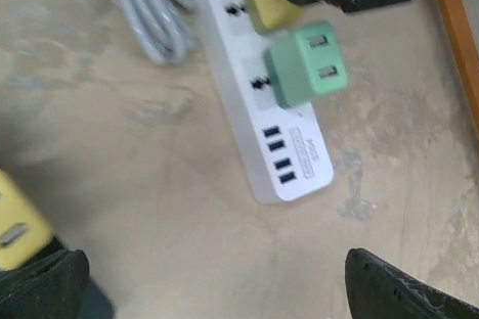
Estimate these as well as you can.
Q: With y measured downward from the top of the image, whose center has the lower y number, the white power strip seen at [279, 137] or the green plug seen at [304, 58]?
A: the green plug
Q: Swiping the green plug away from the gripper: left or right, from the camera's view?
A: right
